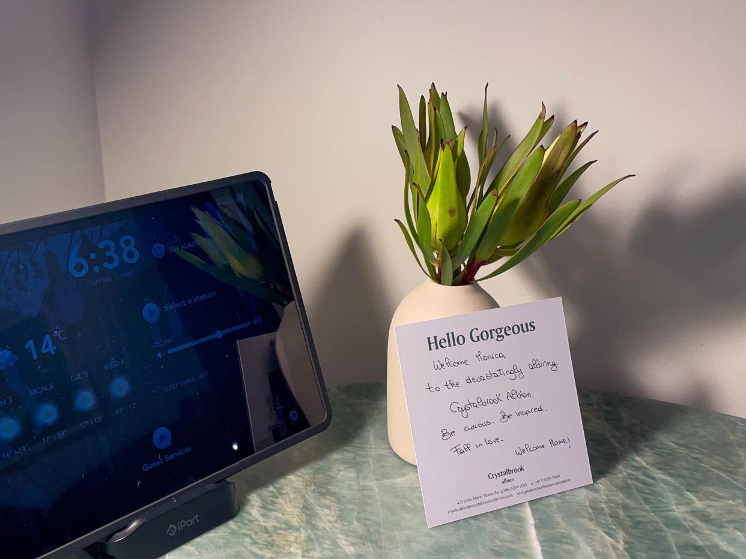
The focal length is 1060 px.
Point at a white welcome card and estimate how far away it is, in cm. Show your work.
Position in the image: (492, 409)
Edges: (490, 310), (492, 510)
Apparent size = √((492 - 490)² + (510 - 310)²) = 200 px
Real size ≈ 14.4 cm
Distance = focal length · real size / apparent size = 1060 · 14.4 / 200 = 76.3 cm
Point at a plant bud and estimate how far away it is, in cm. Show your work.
Position in the image: (446, 204)
Edges: (445, 144), (447, 249)
Apparent size = √((447 - 445)² + (249 - 144)²) = 105 px
Real size ≈ 7.4 cm
Distance = focal length · real size / apparent size = 1060 · 7.4 / 105 = 74.7 cm
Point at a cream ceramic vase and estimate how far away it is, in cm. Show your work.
Position in the image: (409, 313)
Edges: (389, 444), (447, 285)
Apparent size = √((447 - 389)² + (444 - 285)²) = 169 px
Real size ≈ 12.7 cm
Distance = focal length · real size / apparent size = 1060 · 12.7 / 169 = 79.7 cm
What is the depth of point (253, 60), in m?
0.898
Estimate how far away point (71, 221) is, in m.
0.704
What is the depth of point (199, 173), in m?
0.939
